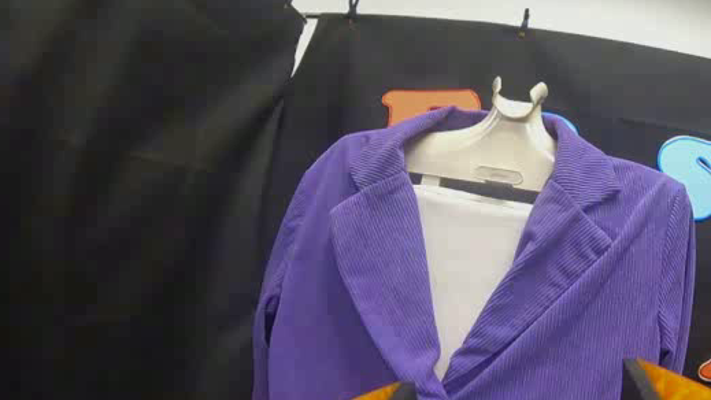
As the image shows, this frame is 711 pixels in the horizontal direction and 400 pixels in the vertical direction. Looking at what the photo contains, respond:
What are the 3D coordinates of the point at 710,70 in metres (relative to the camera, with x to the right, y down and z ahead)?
(0.968, -0.449, 0.932)

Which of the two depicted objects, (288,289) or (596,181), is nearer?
(596,181)

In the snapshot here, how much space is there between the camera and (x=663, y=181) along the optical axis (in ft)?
1.231

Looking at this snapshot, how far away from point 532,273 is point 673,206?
0.554 feet

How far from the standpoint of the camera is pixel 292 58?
1529 mm

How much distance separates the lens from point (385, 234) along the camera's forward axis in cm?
43.1

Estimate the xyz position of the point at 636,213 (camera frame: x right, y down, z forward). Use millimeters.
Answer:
(262, 15, 364)

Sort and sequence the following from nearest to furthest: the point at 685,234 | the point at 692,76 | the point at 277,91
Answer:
the point at 685,234, the point at 692,76, the point at 277,91

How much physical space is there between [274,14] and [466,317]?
135.9 centimetres

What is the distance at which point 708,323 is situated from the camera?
764mm

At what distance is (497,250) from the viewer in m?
0.403

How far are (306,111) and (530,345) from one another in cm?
124.5

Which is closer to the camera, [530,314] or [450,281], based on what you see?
[530,314]

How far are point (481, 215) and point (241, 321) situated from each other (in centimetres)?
94.1

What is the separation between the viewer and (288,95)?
1.503 meters

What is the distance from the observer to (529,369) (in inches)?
13.69

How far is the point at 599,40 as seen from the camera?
111.6cm

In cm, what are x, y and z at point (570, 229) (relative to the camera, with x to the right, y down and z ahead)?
(19.3, 3.1, 37.1)

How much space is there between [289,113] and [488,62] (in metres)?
0.668

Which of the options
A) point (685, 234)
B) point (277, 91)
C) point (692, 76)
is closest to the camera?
point (685, 234)

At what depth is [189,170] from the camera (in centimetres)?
110.0

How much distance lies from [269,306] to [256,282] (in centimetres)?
83.2

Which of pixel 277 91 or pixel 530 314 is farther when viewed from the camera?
pixel 277 91
